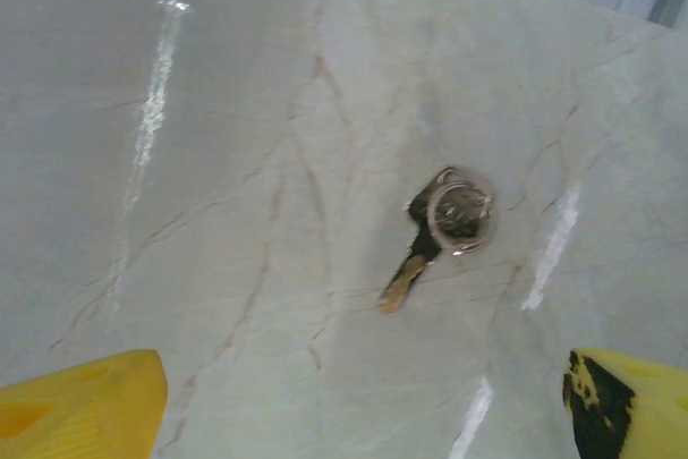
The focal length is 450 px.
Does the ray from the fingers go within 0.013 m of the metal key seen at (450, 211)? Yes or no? no
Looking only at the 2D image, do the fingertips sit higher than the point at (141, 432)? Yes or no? Yes.
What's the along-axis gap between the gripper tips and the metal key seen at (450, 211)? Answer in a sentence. For the fingertips to be even with the metal key seen at (450, 211), the arm must advance 2.2 in.
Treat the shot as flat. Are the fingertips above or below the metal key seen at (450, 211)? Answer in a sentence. The fingertips appear below the metal key seen at (450, 211) in the shot.
